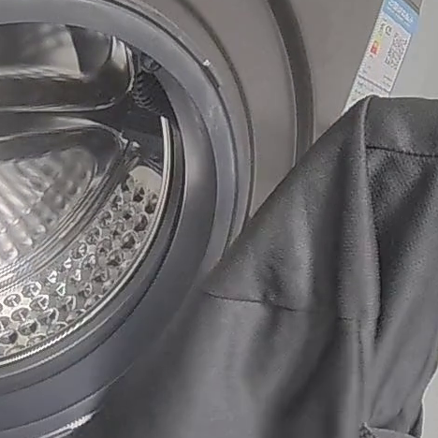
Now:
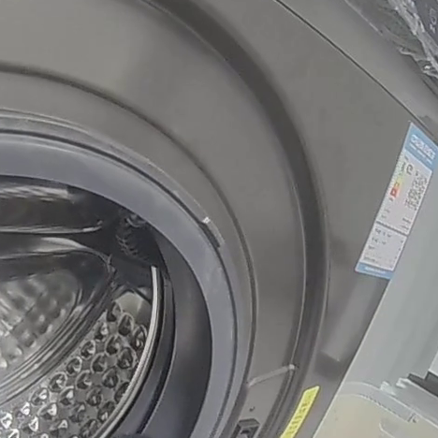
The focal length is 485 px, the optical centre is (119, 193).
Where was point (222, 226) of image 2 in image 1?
[221, 72]
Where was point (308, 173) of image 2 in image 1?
[293, 28]
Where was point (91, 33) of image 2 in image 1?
out of view
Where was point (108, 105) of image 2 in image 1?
out of view
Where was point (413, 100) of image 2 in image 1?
out of view
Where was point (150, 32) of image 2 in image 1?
out of view
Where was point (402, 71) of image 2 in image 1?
out of view
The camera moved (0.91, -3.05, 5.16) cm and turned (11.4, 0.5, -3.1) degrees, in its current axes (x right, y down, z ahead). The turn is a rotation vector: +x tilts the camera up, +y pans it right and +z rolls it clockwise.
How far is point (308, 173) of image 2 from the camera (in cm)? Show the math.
Same point in image 1: (293, 28)
Lens distortion: too large to triangulate
Depth by eye ≈ 27.0 cm
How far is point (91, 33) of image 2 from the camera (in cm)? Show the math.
Same point in image 1: out of view, so can't triangulate
Depth by eye ≈ 19.0 cm
